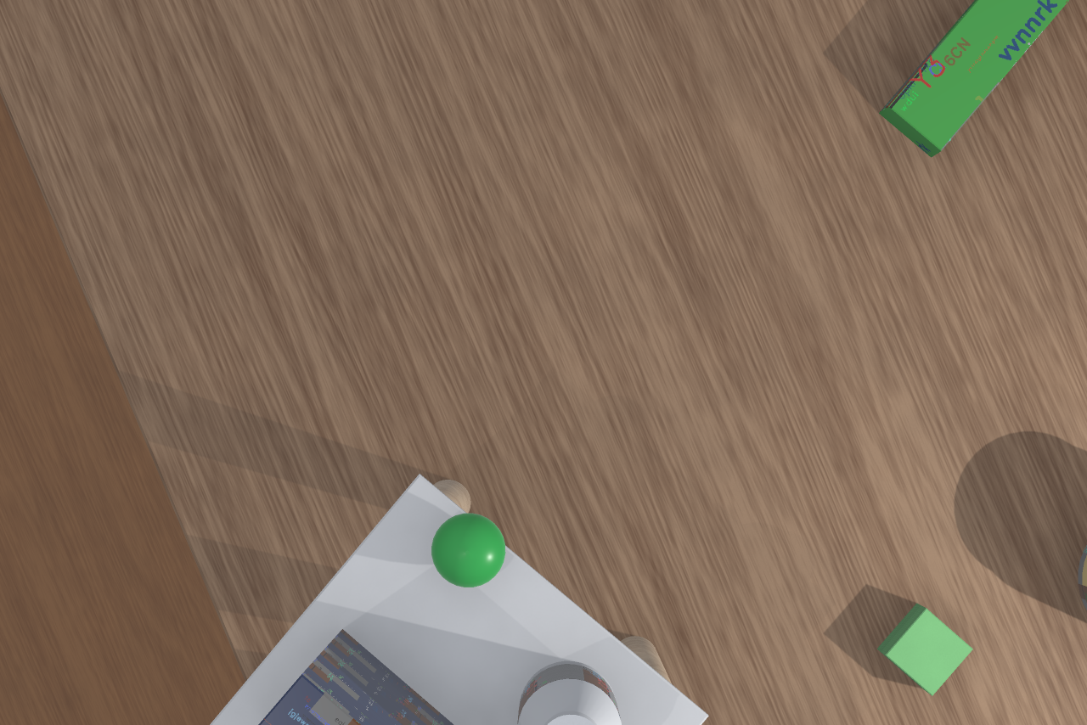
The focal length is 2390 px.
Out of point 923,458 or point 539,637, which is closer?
point 539,637

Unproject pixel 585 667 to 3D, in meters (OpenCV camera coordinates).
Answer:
(0.021, 0.154, 1.207)

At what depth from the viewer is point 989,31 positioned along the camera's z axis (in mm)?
1483

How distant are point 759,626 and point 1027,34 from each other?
0.408 meters

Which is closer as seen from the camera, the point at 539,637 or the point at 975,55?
the point at 539,637

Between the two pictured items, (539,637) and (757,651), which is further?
(757,651)

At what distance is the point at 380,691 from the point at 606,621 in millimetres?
398

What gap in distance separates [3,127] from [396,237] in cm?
97.1

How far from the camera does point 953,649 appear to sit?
1478 mm

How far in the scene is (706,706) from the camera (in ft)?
4.973

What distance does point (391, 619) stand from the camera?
4.020 ft

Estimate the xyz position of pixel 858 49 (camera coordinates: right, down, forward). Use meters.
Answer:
(0.201, -0.200, 1.523)

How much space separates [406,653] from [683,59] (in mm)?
482

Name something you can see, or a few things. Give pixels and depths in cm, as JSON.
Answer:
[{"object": "block", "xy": [925, 649], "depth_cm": 147.8}]

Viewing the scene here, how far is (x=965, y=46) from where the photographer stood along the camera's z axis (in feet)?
4.865

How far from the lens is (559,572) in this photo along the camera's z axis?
1.517 metres

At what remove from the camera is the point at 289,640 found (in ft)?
4.019

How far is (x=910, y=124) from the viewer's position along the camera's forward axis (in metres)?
1.482
